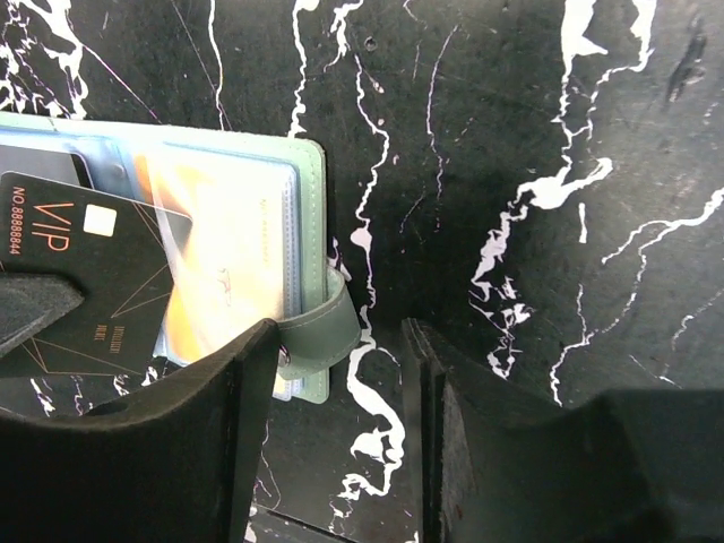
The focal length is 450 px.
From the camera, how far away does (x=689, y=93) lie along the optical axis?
3.79 inches

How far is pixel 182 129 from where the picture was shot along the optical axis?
0.14 meters

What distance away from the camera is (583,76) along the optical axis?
0.332 feet

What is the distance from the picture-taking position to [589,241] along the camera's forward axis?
118 mm

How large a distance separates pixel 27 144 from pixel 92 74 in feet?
0.12

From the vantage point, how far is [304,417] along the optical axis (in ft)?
0.64

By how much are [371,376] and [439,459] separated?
0.260 feet

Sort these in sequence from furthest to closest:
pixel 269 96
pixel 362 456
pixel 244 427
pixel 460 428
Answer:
pixel 362 456, pixel 269 96, pixel 244 427, pixel 460 428

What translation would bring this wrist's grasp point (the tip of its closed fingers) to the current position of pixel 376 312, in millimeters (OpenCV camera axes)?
(13, -4, 5)

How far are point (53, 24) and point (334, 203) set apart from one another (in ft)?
0.35

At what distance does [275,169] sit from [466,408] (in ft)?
0.30

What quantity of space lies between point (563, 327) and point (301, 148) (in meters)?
0.10

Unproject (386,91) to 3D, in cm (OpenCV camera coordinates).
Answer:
(0.6, -4.9, 11.7)

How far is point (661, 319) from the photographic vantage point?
0.12 metres

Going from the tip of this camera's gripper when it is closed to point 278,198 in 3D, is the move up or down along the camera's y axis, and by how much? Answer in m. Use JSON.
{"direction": "up", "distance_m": 0.041}

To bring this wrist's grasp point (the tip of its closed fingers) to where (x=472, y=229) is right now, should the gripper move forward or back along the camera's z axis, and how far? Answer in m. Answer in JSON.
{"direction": "back", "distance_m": 0.022}

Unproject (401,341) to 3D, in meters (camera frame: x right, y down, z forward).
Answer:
(0.013, 0.023, 0.155)

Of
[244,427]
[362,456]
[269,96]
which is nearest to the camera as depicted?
[244,427]

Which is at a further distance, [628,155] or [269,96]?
[269,96]

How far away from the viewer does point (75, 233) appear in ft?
0.47

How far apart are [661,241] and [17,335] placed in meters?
0.20

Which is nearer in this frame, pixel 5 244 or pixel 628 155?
pixel 628 155

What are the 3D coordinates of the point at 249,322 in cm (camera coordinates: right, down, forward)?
(-4.1, 1.7, 16.2)

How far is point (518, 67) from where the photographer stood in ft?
0.34

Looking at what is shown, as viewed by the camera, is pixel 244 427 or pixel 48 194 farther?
pixel 48 194

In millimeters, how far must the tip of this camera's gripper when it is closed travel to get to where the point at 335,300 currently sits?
10

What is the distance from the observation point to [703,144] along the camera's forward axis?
0.327 feet
